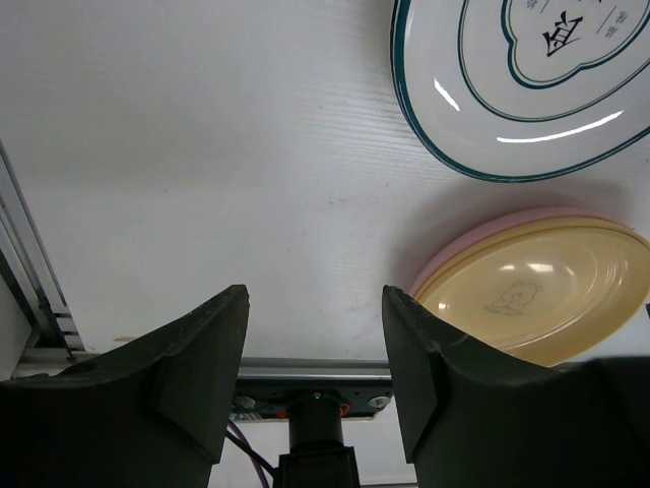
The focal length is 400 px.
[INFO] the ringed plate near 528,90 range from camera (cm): 22
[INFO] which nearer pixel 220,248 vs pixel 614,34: pixel 614,34
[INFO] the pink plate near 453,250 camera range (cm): 29
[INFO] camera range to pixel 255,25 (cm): 20
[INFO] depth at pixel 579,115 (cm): 24
